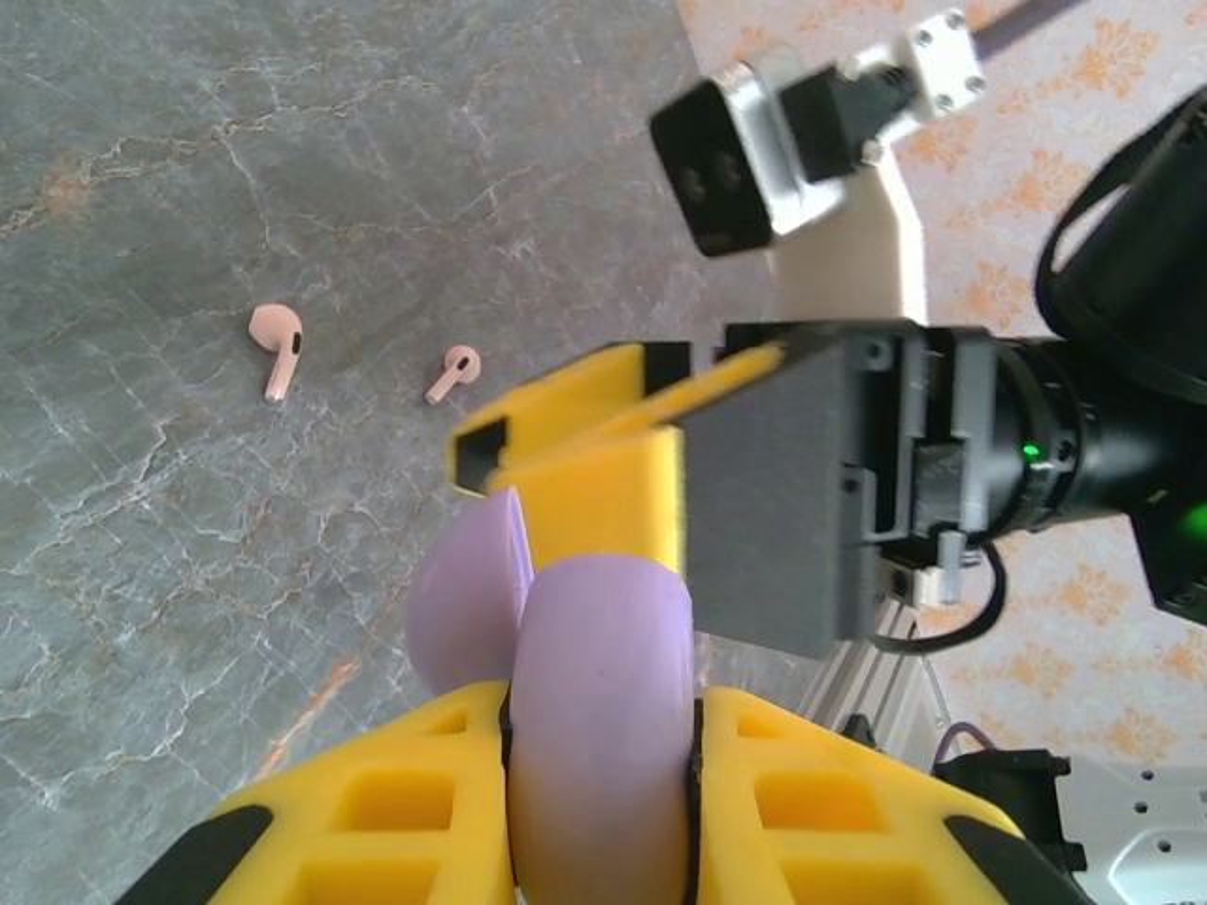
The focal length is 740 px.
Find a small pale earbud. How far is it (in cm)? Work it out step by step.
Pixel: (274, 329)
Endpoints: (275, 304), (275, 400)
Size in pixels = 400 - 304 = 96 px
Physical size ~ 3.3 cm
Depth = focal length * physical size / size in pixels = 740 * 3.3 / 96 = 25.4 cm
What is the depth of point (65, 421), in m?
0.201
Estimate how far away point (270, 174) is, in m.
0.273
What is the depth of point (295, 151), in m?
0.284
